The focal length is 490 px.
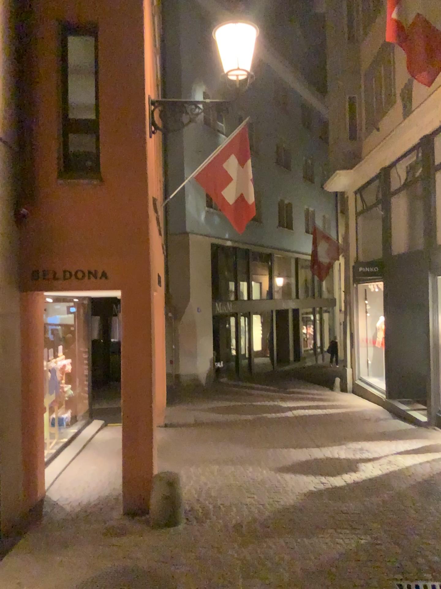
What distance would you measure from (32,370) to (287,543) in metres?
2.69

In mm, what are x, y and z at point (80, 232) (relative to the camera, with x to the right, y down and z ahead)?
(-1329, -531, 4684)

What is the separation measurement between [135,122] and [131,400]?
267 centimetres

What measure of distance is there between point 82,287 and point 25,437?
1447 millimetres

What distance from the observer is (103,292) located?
15.7 ft

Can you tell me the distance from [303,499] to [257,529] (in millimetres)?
831

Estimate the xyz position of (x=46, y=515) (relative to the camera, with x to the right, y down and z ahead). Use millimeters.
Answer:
(-1550, 2026, 4379)

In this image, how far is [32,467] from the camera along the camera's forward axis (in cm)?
445

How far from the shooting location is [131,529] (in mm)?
4141

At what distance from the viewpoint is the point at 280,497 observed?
16.1 feet

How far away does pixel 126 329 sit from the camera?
464 cm

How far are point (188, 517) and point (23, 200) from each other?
129 inches

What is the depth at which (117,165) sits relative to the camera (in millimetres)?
4738

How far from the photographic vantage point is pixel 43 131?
183 inches

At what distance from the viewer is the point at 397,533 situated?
4.11 m

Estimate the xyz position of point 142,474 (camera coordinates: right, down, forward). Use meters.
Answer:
(-0.71, 1.71, 4.52)

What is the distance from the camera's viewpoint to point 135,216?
4734 millimetres
